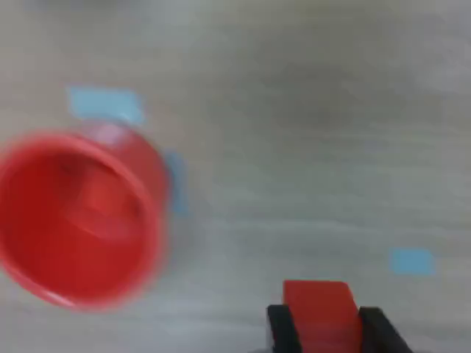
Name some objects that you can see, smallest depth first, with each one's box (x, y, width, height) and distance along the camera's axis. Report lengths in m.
- blue tape piece: [68, 86, 76, 39]; 0.287 m
- blue tape piece: [164, 152, 25, 63]; 0.296 m
- red cup: [0, 122, 169, 187]; 0.304 m
- blue tape piece: [389, 248, 47, 28]; 0.308 m

